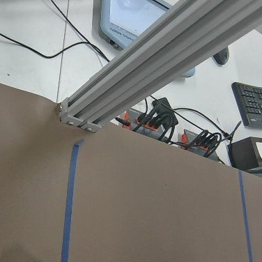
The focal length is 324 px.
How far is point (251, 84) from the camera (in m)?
1.083
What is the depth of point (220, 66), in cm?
101.5
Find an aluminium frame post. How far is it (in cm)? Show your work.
Position in the image: (177, 46)
Opposite edges: (165, 13), (197, 64)
Span in the image = √((197 - 165)² + (64 - 13)²) = 60 px
Actual span ≈ 6.3 cm
Distance from the camera = focal length × actual span / span in the image = 324 × 6.3 / 60 = 34.0 cm
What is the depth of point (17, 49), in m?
0.618
